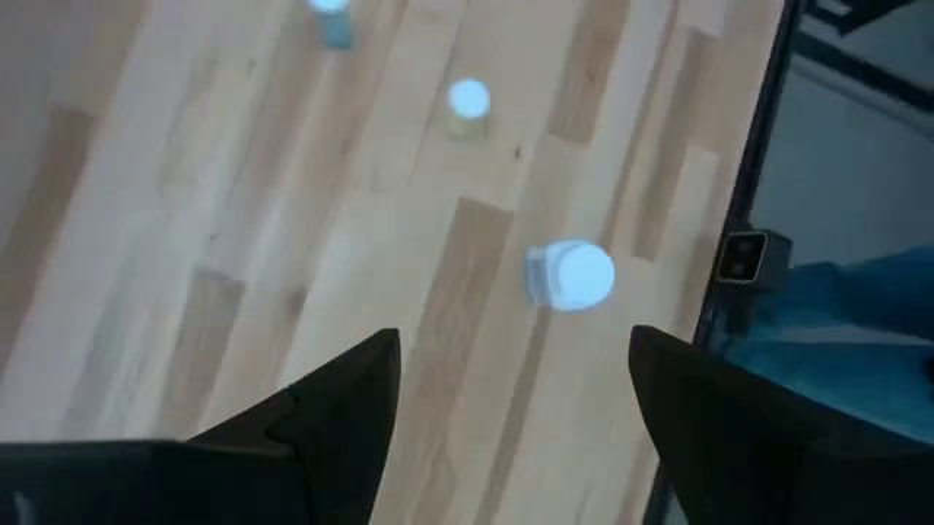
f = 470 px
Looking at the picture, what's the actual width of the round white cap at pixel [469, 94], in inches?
~1.1 in
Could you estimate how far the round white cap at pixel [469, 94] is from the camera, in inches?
~12.7 in
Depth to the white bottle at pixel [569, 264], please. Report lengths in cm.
~30.8 cm
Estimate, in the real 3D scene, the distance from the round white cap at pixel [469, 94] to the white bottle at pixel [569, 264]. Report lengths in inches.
~5.3 in
